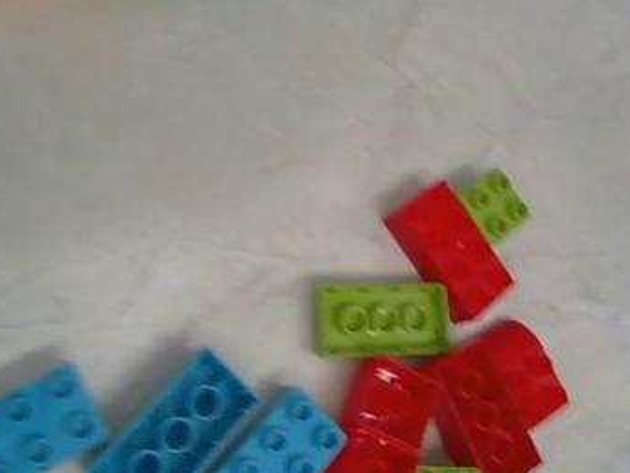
The estimated depth of the point at column 128, row 376 from the camera is 0.30 metres.
Of the point at column 2, row 381 and the point at column 361, row 65, the camera is closer to the point at column 2, row 381.
The point at column 474, row 92 lies at roughly 0.40 metres from the camera.
The depth of the point at column 253, row 107 is 0.34 metres.
The point at column 251, row 354 has a depth from the camera of 0.32 metres.
The point at column 441, row 339 lies at roughly 0.34 metres from the camera.
Measured point to point, the point at column 251, row 354 and the point at column 361, row 65 are 0.16 metres apart.
